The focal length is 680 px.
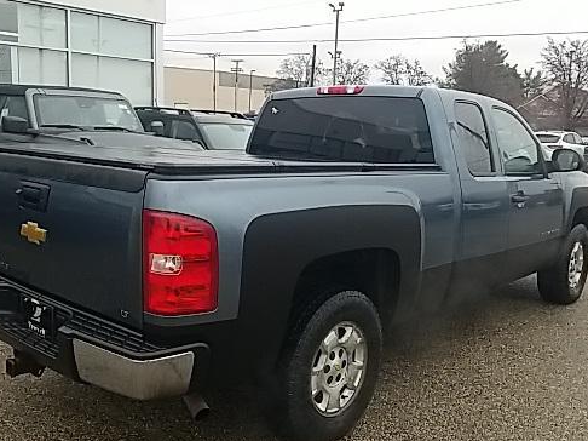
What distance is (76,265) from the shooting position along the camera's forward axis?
291 centimetres

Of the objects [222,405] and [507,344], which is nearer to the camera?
[222,405]

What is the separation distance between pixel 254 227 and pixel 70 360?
0.93 metres

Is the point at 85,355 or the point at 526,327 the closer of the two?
the point at 85,355

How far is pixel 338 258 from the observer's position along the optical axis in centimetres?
331

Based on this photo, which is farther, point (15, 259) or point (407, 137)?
point (407, 137)

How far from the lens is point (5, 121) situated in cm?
772

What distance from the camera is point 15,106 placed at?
841cm

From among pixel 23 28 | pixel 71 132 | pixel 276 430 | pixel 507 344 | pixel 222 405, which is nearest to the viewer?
pixel 276 430

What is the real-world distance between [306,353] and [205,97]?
75.4 meters

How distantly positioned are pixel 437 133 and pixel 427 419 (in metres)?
1.70

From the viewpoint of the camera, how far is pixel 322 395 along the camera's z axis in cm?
330

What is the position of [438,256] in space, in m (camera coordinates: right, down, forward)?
(0.83, 0.21, 3.92)

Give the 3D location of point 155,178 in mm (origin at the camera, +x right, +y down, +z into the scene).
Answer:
(-527, -159, 2603)

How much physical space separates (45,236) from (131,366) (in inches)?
33.8

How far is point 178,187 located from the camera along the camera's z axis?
2600 millimetres

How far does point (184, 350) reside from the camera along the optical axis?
2639 mm

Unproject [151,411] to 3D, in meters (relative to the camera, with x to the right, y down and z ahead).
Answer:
(-0.77, 1.03, 3.67)

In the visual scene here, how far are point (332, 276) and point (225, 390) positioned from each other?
41.4 inches

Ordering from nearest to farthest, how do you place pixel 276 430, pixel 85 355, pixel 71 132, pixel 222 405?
1. pixel 85 355
2. pixel 276 430
3. pixel 222 405
4. pixel 71 132

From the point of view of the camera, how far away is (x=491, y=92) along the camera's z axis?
58236 millimetres

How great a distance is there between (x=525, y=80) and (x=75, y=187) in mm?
68950

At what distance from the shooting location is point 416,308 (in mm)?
3888
